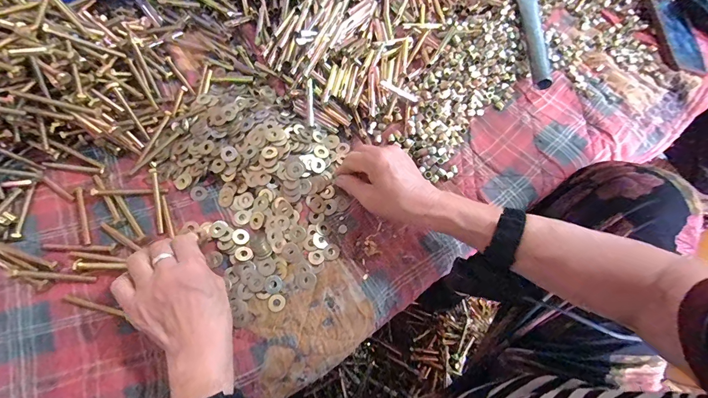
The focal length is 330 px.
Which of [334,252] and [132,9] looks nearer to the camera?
[334,252]

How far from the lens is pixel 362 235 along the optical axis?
0.412 metres

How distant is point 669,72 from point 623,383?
1.562 ft

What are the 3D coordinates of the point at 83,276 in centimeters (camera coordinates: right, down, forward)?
(-30.4, 8.7, 37.5)

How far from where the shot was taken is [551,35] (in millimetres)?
551

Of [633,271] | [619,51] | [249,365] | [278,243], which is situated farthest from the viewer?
[619,51]

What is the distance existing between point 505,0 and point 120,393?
749 millimetres

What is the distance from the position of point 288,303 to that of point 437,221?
0.615 feet

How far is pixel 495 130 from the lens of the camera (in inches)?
18.98

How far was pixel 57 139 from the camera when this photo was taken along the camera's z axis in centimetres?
42.4

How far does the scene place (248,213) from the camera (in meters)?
0.416

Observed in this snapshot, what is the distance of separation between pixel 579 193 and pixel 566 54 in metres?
0.263

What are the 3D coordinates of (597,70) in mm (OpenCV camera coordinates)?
(384, -202, 527)

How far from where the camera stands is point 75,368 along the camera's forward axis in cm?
34.0

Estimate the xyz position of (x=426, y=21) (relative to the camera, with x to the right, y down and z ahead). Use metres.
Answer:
(0.120, -0.295, 0.556)

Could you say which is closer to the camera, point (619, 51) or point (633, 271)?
point (633, 271)

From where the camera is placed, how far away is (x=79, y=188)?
0.416 m

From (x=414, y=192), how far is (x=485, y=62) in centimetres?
29.4

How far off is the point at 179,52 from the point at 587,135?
615 mm

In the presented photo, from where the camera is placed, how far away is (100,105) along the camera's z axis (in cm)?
42.2

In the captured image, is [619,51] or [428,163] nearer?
[428,163]

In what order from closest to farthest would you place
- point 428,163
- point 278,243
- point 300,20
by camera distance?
point 278,243 → point 428,163 → point 300,20

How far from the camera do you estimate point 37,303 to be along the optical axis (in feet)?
1.198
